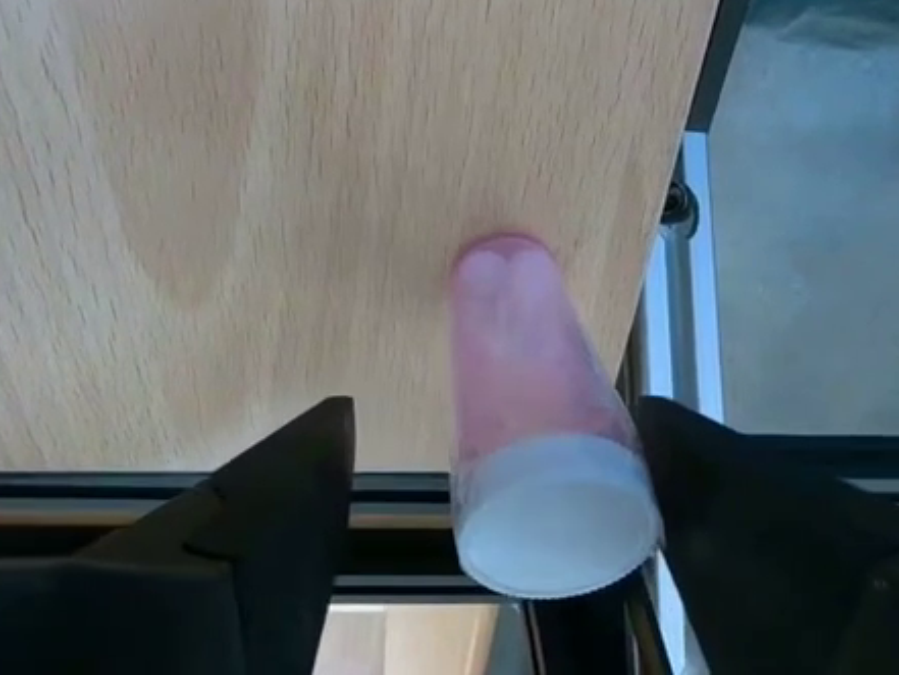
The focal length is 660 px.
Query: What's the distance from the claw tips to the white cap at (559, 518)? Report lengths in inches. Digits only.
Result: 1.2
